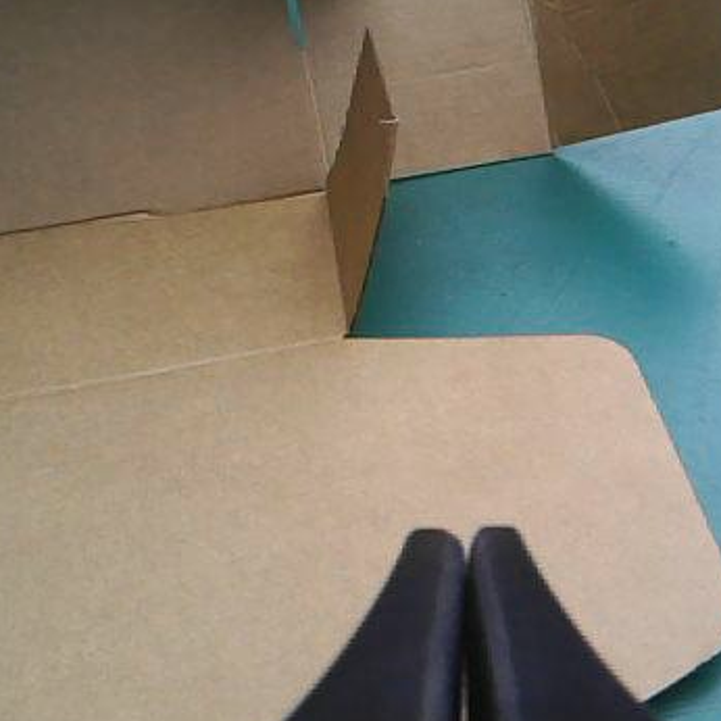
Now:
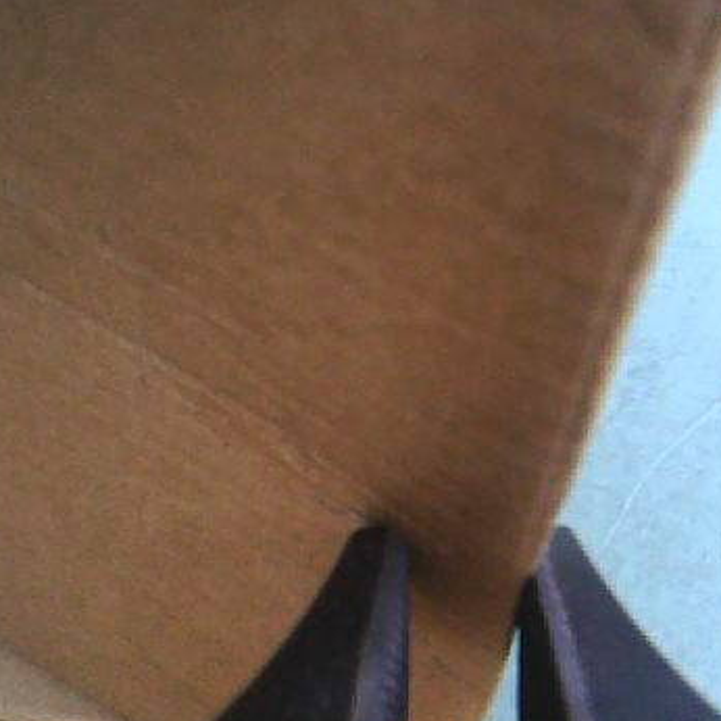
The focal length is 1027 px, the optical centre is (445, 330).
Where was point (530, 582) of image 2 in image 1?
on the gripper
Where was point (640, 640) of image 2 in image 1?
on the gripper
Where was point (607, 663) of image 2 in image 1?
on the gripper
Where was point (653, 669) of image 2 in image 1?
on the gripper
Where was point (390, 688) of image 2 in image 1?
on the gripper
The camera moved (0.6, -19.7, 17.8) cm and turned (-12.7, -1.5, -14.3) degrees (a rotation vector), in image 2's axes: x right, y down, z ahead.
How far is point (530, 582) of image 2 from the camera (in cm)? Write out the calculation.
Same point in image 1: it moves with the camera, so can't triangulate
Depth by eye ≈ 10.5 cm
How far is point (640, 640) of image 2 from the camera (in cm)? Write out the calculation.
Same point in image 1: it moves with the camera, so can't triangulate
Depth by eye ≈ 9.3 cm
